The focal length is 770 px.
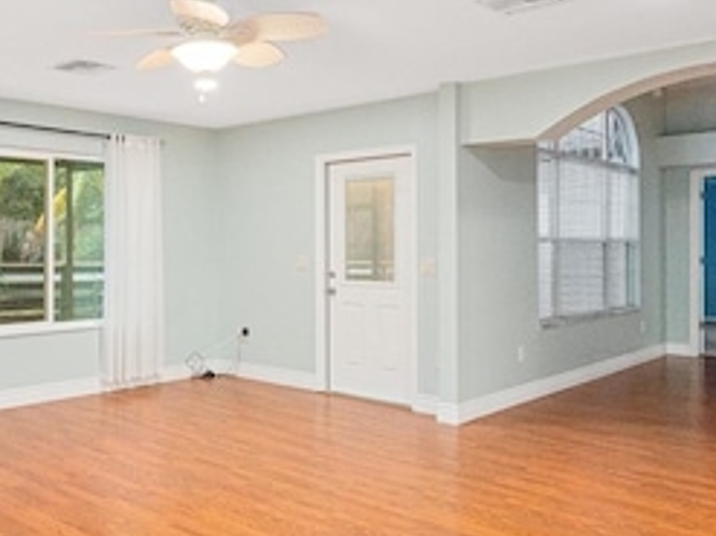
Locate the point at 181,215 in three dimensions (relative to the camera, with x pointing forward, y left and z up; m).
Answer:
(7.25, 1.75, 0.51)

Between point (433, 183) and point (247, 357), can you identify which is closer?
point (433, 183)

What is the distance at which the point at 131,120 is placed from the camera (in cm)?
676

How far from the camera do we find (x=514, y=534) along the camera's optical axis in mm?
3671

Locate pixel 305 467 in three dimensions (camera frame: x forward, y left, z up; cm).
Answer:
(459, 35, -118)

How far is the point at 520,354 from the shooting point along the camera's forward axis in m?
6.61

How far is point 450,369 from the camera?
5862 mm

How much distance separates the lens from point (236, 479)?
431 cm

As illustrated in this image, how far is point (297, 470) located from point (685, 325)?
6.31 metres

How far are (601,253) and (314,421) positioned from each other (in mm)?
3878

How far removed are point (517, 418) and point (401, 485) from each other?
1.93 m

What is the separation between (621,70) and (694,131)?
4.76 m

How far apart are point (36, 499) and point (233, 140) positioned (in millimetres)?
4461

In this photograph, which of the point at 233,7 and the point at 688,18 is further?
the point at 688,18

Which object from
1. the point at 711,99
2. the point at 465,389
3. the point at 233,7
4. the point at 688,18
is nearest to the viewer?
the point at 233,7

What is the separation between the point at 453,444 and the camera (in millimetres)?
5226

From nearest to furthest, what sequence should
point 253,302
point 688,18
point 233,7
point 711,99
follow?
1. point 233,7
2. point 688,18
3. point 253,302
4. point 711,99

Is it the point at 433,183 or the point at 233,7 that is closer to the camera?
the point at 233,7

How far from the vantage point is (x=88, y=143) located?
252 inches

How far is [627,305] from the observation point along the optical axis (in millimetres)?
8576

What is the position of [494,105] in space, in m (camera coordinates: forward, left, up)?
(5.66, -0.92, 1.17)

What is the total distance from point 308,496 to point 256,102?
3.45m

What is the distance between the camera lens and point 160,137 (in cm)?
698
